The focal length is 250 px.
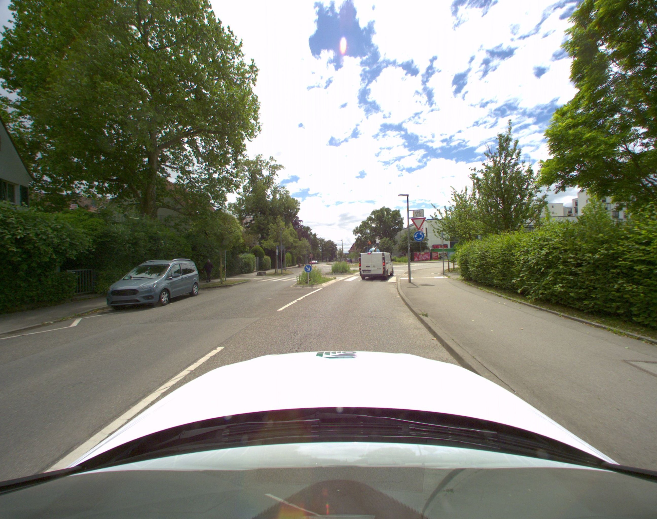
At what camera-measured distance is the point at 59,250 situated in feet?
28.3

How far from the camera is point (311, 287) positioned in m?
12.8

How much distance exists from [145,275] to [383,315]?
33.1ft

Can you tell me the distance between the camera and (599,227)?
549 cm

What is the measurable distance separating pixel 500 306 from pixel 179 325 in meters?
8.39

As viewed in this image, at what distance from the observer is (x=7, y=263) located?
7394 millimetres

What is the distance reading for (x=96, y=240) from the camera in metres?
10.6

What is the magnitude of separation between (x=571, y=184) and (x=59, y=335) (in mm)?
12989

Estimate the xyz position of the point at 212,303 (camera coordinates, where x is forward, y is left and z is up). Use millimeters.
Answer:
(9192, 4495, -1663)

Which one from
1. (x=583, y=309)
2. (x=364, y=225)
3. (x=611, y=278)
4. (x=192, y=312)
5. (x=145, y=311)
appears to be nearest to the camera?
(x=611, y=278)

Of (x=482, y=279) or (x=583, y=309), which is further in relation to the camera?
(x=482, y=279)

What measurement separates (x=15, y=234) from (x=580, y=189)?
16.0 metres

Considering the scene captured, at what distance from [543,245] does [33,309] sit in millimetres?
16118

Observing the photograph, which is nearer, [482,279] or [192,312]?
[192,312]

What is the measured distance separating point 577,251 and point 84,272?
16.9 meters

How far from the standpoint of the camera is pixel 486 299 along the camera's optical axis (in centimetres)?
776

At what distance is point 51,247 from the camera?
8.33m

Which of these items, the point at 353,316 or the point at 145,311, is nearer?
the point at 353,316

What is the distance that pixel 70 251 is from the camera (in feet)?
28.8

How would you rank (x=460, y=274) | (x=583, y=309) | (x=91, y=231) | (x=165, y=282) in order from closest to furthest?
(x=583, y=309) < (x=165, y=282) < (x=91, y=231) < (x=460, y=274)

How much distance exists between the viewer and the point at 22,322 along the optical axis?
7.04 m

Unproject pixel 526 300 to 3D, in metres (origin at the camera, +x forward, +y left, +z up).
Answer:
(7.11, -5.60, -1.21)

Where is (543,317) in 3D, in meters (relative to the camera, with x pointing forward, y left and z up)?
(5.40, -4.62, -1.29)
